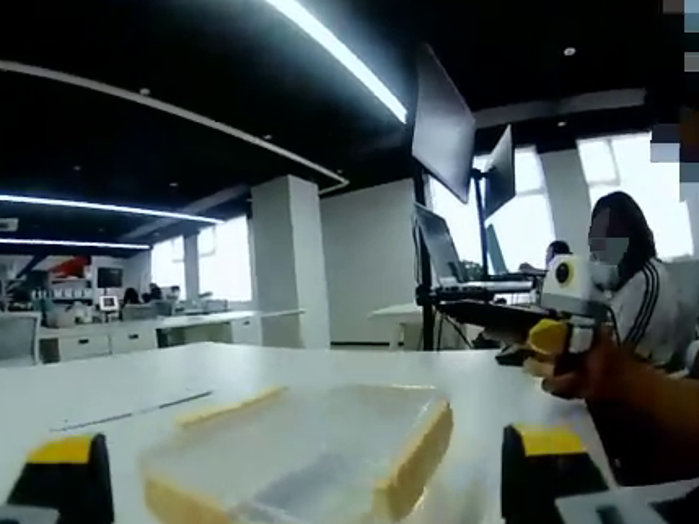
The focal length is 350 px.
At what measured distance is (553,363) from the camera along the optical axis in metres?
0.30

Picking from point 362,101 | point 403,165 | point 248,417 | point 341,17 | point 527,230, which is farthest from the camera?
point 403,165

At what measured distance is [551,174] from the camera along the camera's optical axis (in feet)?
13.26

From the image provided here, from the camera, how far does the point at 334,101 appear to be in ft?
10.61

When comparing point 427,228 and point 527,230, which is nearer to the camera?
point 427,228

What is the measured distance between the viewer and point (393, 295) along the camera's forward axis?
16.639ft

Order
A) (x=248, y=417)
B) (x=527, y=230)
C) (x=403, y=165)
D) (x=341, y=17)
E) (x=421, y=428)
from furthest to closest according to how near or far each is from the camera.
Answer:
(x=403, y=165) → (x=527, y=230) → (x=341, y=17) → (x=248, y=417) → (x=421, y=428)

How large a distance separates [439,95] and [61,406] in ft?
3.66

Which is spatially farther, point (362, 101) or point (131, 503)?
point (362, 101)

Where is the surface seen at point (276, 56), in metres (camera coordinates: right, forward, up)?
(-0.542, 2.411, 1.700)

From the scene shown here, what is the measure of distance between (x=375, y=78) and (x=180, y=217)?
4297 millimetres

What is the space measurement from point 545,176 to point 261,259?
13.501 ft

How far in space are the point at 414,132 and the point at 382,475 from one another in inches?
29.99

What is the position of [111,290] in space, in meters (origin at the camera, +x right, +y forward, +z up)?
(-3.672, 4.406, -0.420)

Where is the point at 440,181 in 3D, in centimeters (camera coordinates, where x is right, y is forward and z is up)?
(27.0, 96.5, 23.5)

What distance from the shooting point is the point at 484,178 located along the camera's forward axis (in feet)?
5.99

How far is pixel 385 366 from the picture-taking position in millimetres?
675

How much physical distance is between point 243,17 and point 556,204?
4209 millimetres

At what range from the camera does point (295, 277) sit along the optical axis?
4302mm

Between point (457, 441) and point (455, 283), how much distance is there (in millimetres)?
713

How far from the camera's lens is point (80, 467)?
55 millimetres

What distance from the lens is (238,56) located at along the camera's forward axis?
230.2 cm

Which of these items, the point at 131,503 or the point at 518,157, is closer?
the point at 131,503
